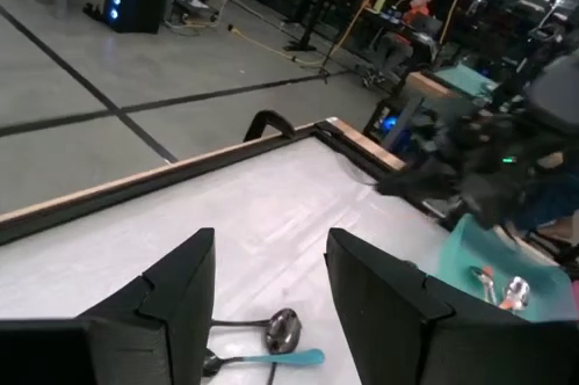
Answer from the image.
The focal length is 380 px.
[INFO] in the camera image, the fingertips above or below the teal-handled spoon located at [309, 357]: Above.
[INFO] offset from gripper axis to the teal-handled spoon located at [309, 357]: 6.7 cm to the right, 26.3 cm down.
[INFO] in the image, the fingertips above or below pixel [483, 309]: Above.
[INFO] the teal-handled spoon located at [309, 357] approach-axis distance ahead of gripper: 21.8 cm.
